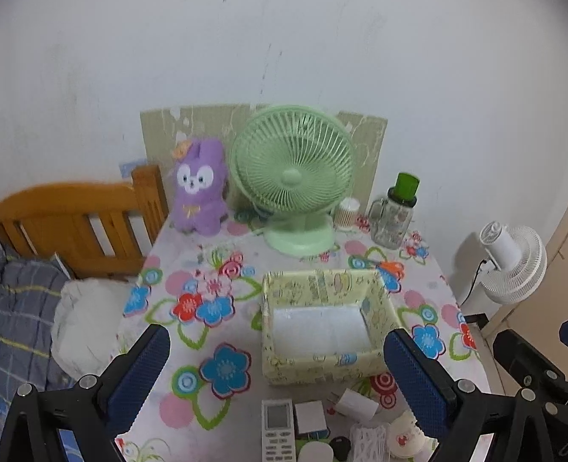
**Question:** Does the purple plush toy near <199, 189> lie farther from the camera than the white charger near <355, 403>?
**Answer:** Yes.

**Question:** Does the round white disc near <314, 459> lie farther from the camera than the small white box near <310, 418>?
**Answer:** No.

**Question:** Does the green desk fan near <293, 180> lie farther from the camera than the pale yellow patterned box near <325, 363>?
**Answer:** Yes.

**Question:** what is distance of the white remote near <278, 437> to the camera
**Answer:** 0.265 m.

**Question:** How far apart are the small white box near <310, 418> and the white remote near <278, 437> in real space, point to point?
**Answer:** 0.053 m.

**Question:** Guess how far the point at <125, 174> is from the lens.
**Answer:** 0.617 m.

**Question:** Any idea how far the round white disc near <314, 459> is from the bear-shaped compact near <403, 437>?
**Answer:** 0.146 m.

